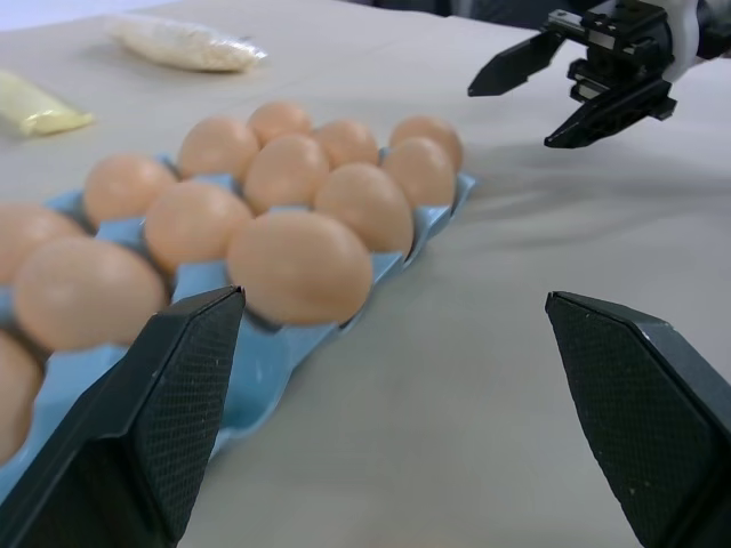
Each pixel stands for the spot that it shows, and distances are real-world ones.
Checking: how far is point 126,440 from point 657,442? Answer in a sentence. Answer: The straight-line distance between point 126,440 and point 657,442 is 7.4 cm.
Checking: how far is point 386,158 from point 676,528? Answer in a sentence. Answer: The straight-line distance between point 386,158 and point 676,528 is 19.2 cm.
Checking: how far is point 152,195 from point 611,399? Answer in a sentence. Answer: The straight-line distance between point 152,195 and point 611,399 is 17.2 cm.
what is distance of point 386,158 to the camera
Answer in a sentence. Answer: Seen from the camera, point 386,158 lies at a depth of 22.6 cm.
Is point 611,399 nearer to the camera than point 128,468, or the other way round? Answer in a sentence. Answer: Checking point 128,468 against point 611,399, the one with less depth is point 128,468.
